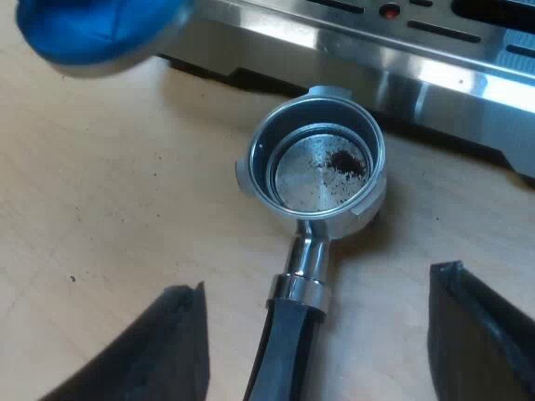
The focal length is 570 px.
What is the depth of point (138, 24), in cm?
14.7
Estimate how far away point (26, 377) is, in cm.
27.2
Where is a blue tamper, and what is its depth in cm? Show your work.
Location: (93, 6)
Edge pixels: (16, 15), (189, 15)
Apparent size = 189 - 16 = 173 px
True size ≈ 4.8 cm
Distance = focal length · true size / apparent size = 570 · 4.8 / 173 = 15.8 cm
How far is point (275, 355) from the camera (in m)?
0.23
